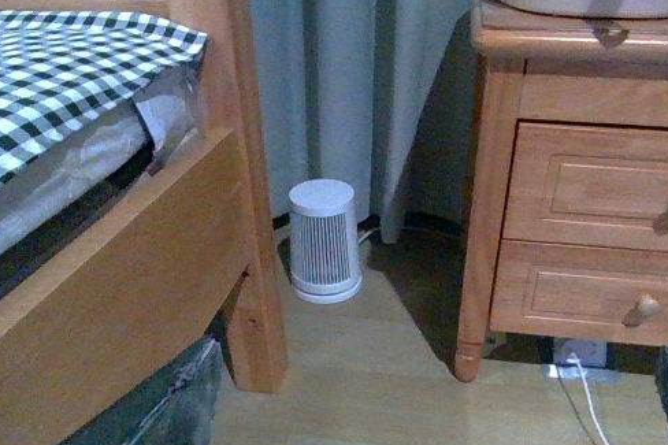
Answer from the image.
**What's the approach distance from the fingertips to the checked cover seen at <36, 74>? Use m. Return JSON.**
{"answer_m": 0.301}

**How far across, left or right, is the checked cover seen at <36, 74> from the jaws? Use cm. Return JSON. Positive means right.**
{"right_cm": -24.9}

